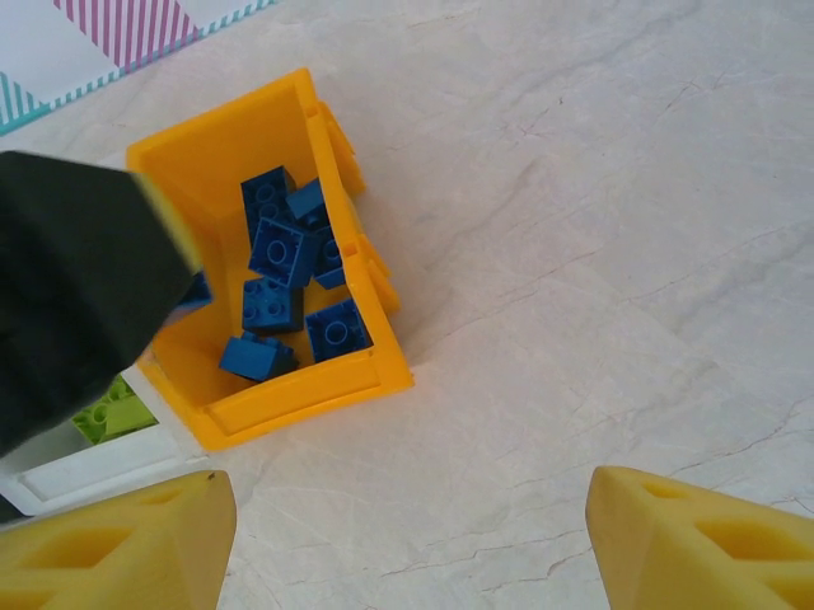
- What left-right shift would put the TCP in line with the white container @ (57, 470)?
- Left 19.2 cm
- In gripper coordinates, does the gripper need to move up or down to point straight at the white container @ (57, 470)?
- Down
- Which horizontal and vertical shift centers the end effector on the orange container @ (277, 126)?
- Left 7.6 cm and up 3.8 cm
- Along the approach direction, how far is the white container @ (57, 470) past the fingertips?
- About 13.6 cm
